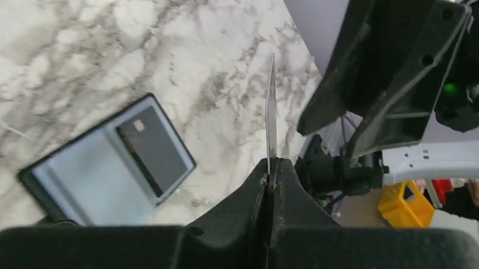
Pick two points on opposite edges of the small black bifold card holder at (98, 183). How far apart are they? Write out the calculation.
Physical size ≈ 14.7 cm
Edges: (48, 217), (179, 137)
Apparent size = √((179 − 48)² + (217 − 137)²) = 153 px
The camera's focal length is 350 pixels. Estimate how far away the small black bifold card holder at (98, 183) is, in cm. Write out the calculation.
Distance from the camera = focal length × physical size ÷ apparent size = 350 × 14.7 ÷ 153 = 33.6 cm
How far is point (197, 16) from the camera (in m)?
0.493
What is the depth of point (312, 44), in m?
0.815
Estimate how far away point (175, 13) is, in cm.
45.6
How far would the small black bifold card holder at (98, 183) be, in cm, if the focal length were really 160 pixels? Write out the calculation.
Distance from the camera = focal length × physical size ÷ apparent size = 160 × 14.7 ÷ 153 = 15.4 cm
